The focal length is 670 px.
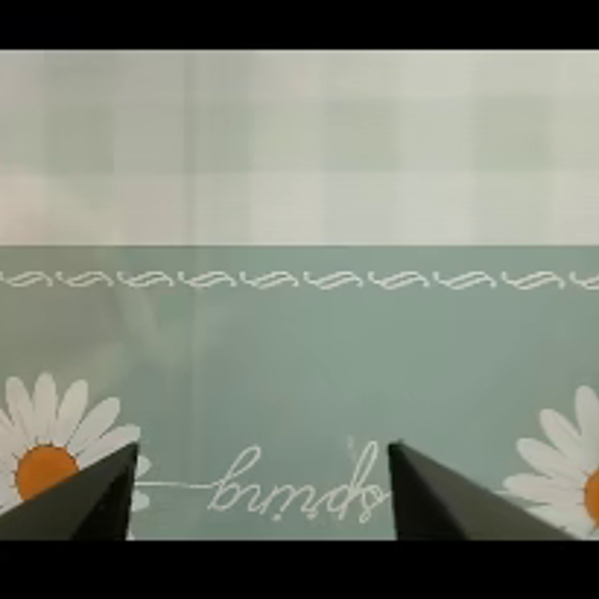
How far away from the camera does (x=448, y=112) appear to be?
381 mm

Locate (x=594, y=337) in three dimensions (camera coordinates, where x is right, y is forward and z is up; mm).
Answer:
(159, 373, -21)

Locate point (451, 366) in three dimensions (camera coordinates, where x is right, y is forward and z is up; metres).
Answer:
(0.084, 0.376, -0.038)

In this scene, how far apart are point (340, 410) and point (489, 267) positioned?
0.11m

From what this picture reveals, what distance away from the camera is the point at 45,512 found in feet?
0.45

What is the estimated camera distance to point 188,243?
385 millimetres

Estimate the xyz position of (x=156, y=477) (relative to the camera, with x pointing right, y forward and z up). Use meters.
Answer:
(-0.083, 0.381, -0.104)

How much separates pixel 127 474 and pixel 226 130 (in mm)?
254

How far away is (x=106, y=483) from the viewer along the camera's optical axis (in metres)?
0.16

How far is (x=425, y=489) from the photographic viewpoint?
0.17 meters

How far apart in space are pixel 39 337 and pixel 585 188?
0.32 meters

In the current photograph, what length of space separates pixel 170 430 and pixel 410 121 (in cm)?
22.2

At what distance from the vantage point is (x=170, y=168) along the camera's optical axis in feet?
1.26

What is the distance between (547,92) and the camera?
1.245ft

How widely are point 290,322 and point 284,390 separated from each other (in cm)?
3.9

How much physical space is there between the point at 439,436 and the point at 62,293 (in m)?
0.23

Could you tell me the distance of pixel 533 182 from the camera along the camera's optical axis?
0.38 metres

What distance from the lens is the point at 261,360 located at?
1.251 feet
